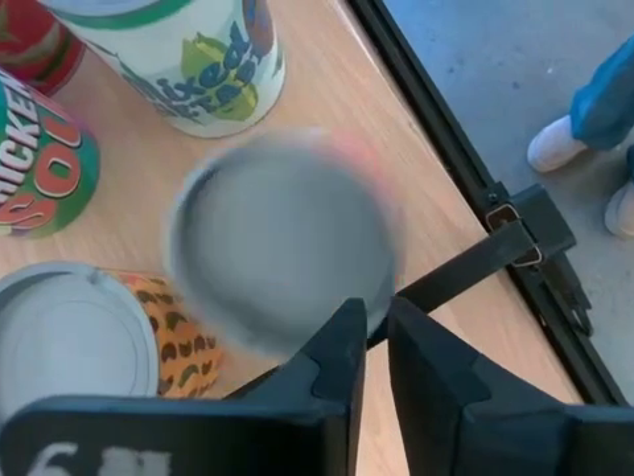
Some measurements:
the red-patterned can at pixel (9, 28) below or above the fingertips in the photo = above
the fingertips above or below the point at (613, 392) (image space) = above
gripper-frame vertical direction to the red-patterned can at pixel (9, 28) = up
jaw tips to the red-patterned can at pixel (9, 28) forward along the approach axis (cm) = 10
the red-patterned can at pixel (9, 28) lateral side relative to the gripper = left
